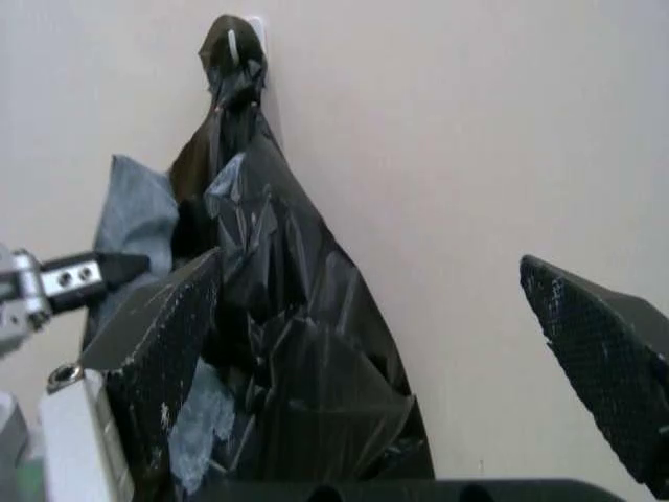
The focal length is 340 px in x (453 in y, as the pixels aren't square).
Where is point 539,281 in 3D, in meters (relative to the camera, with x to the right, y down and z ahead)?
(0.064, 0.007, 0.104)

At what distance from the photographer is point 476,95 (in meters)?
0.354

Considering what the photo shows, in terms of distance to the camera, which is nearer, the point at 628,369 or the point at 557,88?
the point at 628,369

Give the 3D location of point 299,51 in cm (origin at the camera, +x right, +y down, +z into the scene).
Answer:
(-3.7, -17.2, 39.0)

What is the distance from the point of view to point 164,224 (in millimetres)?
257

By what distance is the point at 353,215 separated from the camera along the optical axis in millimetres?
382

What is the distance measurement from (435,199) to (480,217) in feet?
0.156

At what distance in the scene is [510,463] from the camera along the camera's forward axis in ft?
1.161

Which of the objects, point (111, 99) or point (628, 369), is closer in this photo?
point (628, 369)

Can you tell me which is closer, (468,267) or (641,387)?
(641,387)

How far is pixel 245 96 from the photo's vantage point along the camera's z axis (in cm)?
36.2

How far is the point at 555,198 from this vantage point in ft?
1.121

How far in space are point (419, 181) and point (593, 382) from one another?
0.295m

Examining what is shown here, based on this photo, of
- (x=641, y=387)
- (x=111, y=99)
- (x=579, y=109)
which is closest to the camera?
(x=641, y=387)

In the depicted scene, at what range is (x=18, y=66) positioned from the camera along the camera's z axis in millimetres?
463

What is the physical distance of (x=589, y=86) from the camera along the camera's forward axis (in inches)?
13.13

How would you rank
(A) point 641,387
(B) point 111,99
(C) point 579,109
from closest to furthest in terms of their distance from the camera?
(A) point 641,387
(C) point 579,109
(B) point 111,99

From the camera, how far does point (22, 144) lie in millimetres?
469

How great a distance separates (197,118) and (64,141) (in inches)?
7.81

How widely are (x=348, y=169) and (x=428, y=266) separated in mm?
117

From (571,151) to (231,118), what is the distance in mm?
348

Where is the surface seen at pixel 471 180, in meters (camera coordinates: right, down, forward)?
(0.147, -0.057, 0.357)

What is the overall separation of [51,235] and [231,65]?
324mm
